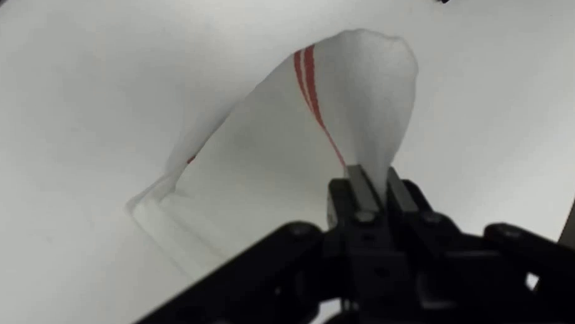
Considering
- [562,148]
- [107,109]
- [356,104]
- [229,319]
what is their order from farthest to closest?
[562,148]
[107,109]
[356,104]
[229,319]

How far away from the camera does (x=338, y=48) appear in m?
0.193

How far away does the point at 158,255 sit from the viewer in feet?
1.440

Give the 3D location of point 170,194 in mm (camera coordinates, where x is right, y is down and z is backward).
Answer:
(-107, 30, -418)

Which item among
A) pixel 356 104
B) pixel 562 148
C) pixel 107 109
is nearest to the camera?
pixel 356 104

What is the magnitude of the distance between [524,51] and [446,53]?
0.238ft

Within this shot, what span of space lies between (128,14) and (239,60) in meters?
0.099

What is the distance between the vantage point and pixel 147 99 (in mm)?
399

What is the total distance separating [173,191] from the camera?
1.376 feet

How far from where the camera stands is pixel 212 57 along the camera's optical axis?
393 mm

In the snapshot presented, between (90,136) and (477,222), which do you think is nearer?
(90,136)

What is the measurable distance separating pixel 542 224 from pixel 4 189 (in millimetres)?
514

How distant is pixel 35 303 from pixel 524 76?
0.509 metres

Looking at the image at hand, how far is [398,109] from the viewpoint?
17.9 centimetres

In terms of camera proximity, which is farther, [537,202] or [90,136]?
[537,202]

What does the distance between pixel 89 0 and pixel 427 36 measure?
11.45 inches

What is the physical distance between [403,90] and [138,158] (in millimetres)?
295

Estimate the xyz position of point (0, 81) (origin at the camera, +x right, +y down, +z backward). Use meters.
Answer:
(-0.246, -0.069, -0.389)

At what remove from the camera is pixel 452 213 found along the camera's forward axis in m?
0.448

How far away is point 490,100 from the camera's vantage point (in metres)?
0.420

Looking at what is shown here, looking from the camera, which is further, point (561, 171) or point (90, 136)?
point (561, 171)

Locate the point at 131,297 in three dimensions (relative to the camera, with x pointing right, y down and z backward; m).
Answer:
(-0.152, 0.132, -0.449)

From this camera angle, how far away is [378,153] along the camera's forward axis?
0.567 feet
